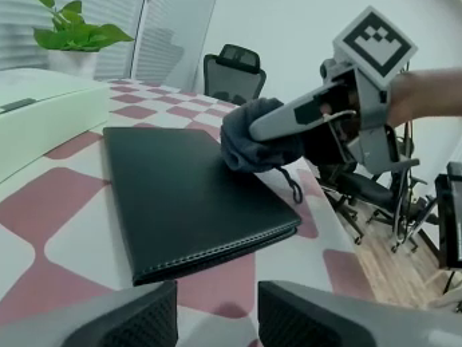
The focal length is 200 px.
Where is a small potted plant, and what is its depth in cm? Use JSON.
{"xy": [72, 44], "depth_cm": 27.1}
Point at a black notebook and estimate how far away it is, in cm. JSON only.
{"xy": [190, 213], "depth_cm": 15.3}
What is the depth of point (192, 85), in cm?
178.9
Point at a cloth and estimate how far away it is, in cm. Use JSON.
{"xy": [244, 154], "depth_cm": 21.0}
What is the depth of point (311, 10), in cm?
150.6
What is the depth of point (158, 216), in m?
0.14
